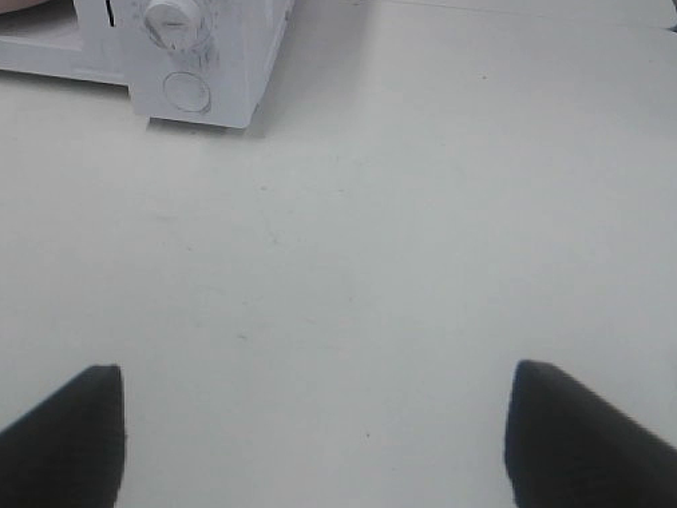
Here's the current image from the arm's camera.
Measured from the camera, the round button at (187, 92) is 0.501 m away.
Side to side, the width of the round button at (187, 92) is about 0.034 m.
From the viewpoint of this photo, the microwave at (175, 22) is 0.439 m away.
